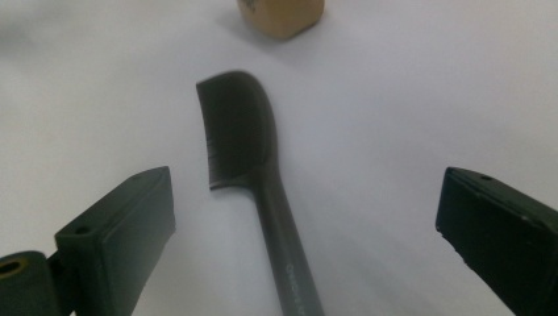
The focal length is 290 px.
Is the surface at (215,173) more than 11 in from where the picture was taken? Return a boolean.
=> false
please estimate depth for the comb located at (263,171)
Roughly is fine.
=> around 7 in
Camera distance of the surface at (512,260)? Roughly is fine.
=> around 3 in
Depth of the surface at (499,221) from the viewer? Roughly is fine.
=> around 3 in
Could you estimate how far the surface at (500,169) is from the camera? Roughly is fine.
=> around 7 in
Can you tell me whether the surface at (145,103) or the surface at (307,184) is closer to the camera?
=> the surface at (307,184)
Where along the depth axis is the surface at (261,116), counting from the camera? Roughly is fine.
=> around 8 in
